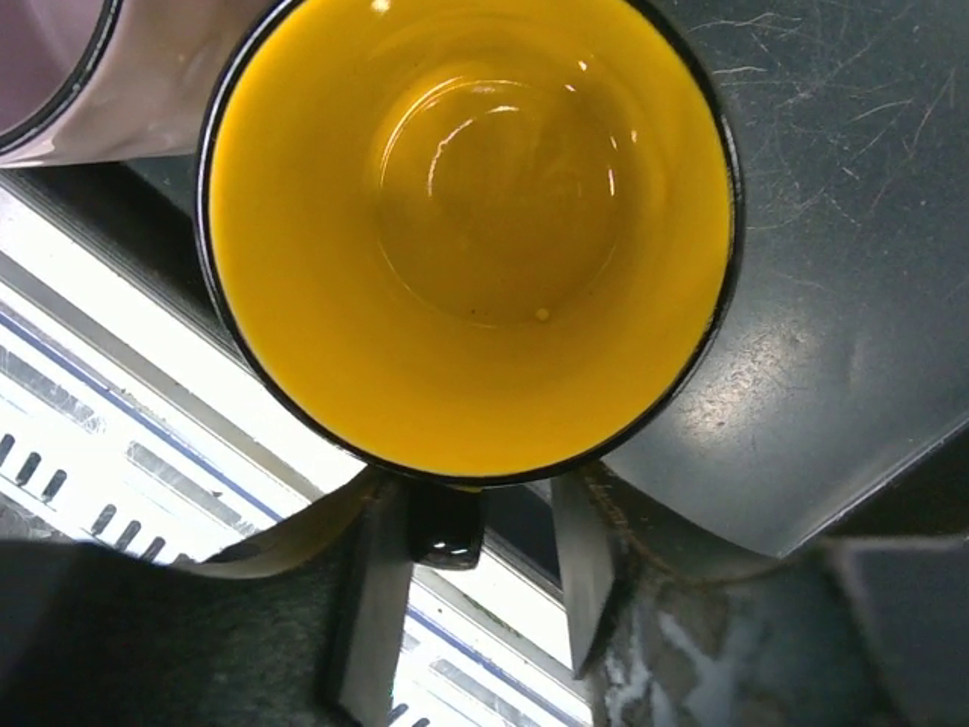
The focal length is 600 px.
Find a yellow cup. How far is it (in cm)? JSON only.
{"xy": [470, 215], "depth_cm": 14.7}
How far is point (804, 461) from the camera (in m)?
0.194
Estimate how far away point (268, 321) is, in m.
0.102
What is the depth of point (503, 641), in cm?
23.2
